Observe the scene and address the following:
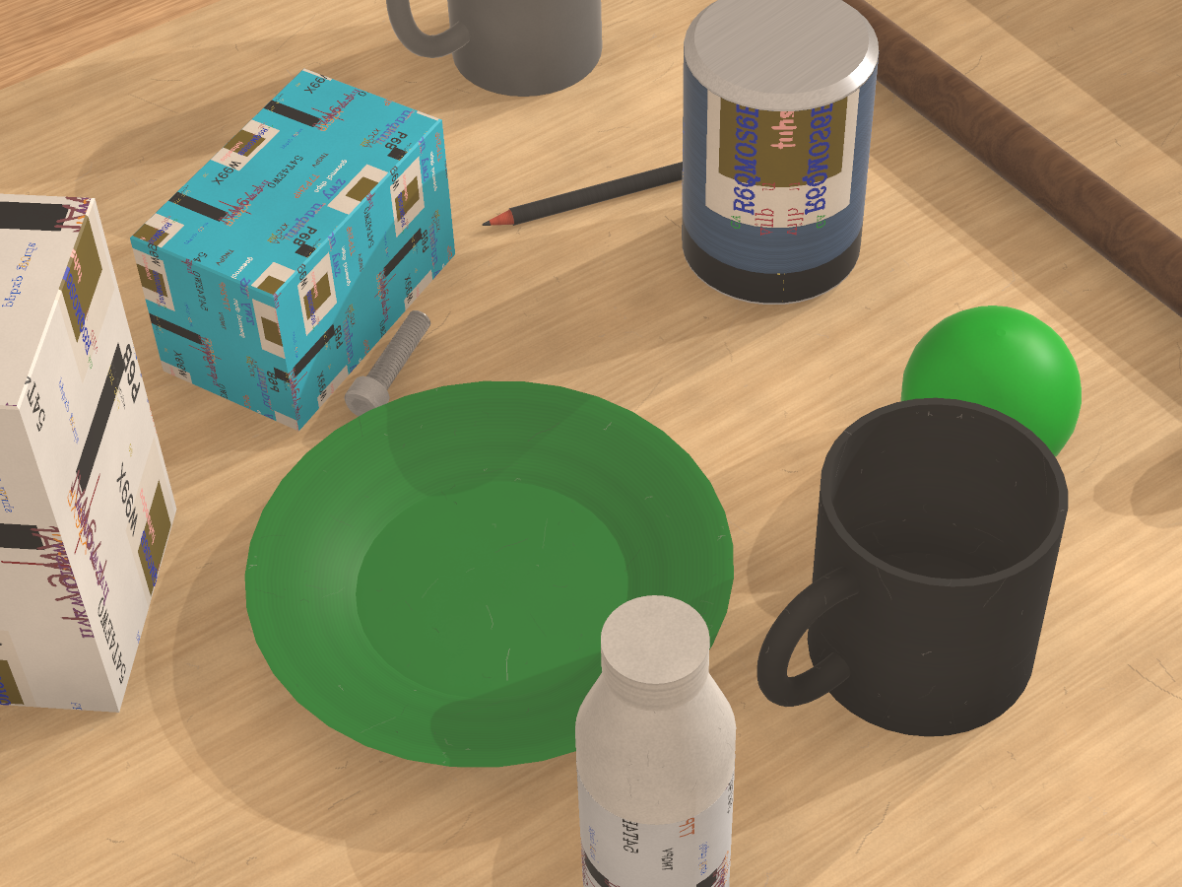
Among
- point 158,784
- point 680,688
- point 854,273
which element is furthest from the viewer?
point 854,273

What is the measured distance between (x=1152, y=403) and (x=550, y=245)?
0.832 ft

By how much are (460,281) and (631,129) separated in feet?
0.39

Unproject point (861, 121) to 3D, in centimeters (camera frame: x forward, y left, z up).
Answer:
(82.8, -10.3, 12.2)

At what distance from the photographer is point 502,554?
799mm

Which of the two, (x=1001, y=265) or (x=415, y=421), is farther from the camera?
(x=1001, y=265)

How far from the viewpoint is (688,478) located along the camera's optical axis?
80.3 centimetres

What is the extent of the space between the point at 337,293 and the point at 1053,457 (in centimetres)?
28.1

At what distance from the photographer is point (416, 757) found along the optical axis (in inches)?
28.51

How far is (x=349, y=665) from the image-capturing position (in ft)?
2.50

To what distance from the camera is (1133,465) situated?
0.82 metres

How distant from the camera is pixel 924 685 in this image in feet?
2.38

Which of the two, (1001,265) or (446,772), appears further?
(1001,265)

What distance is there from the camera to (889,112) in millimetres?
963

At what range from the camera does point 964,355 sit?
780 mm

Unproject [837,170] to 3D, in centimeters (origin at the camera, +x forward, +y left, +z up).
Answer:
(83.5, -9.5, 10.4)

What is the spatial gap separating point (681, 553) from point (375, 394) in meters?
0.14

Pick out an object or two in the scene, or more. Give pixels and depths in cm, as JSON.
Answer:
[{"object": "can", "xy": [776, 146], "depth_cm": 81.7}, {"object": "mug", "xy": [931, 522], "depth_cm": 78.1}]
